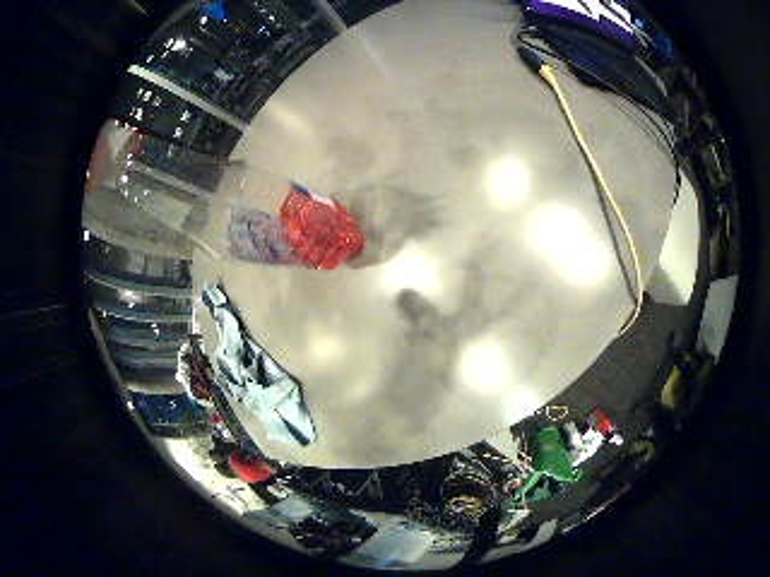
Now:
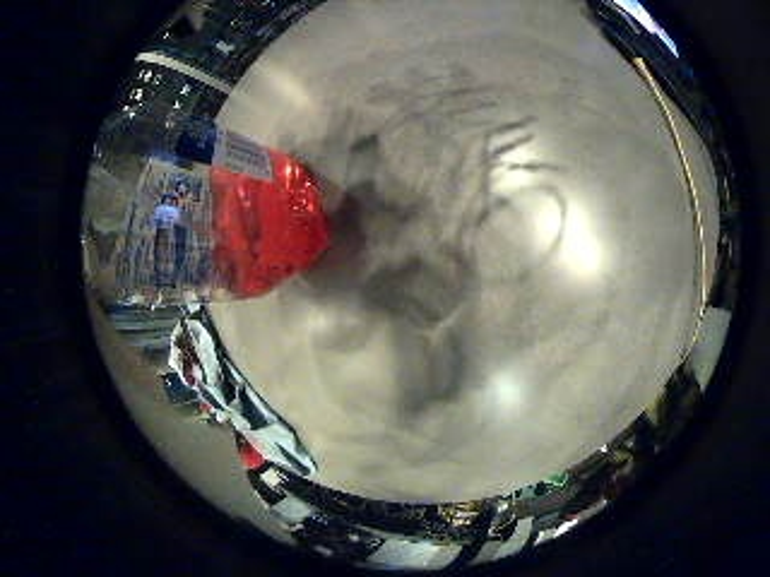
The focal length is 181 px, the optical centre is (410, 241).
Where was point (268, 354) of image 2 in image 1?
[289, 310]
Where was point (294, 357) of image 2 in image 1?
[309, 302]
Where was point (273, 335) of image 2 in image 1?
[295, 292]
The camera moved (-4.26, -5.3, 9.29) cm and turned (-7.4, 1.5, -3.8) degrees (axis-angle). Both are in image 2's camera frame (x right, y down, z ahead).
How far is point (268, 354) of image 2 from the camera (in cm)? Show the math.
In image 1: (289, 310)
Lens distortion: too large to triangulate
Depth by eye ≈ 12.7 cm
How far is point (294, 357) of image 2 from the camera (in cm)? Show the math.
In image 1: (309, 302)
Lens distortion: too large to triangulate
Depth by eye ≈ 11.5 cm
